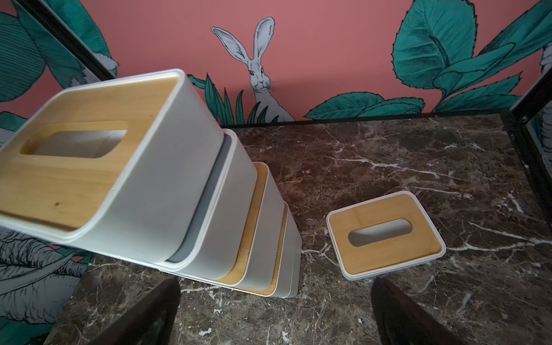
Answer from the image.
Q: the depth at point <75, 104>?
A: 17.4 cm.
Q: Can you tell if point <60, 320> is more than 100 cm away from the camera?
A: Nope.
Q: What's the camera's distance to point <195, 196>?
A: 14.9 cm.
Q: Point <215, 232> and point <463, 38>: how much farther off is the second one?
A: 24.2 cm.
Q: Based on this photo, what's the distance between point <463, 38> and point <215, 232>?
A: 58.2 cm.
